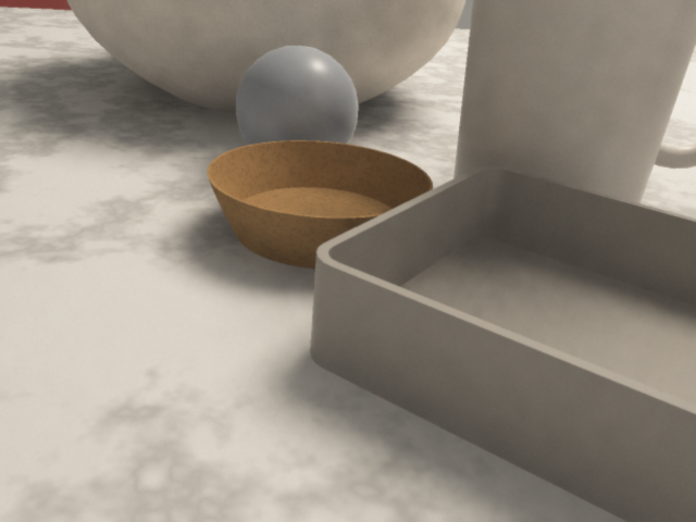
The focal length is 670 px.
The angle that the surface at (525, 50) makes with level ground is 87°.
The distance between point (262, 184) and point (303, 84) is 4.7 cm.
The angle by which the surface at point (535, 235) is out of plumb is 0°.
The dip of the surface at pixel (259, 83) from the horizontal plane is 60°.
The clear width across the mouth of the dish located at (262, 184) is 8.1 cm.
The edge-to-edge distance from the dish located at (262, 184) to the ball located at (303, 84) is 0.5 cm.
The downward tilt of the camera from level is 26°.
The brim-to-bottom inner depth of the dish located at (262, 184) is 1.8 cm.
